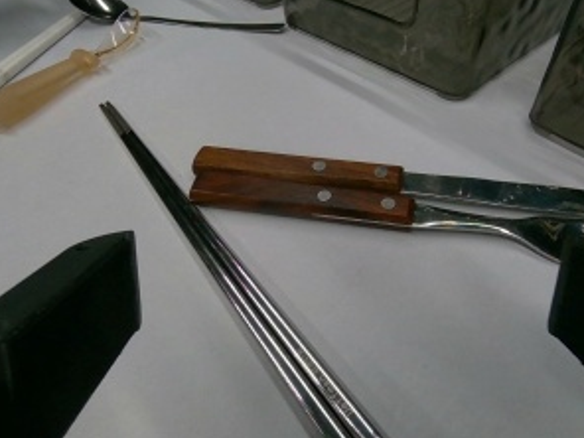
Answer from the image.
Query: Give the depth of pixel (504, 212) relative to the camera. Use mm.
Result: 174
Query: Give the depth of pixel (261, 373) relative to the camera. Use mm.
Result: 144
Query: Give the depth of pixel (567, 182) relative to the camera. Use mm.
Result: 181
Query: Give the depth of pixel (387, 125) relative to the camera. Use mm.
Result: 219
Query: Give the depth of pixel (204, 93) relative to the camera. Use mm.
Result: 258
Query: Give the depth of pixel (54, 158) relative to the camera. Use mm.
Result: 234
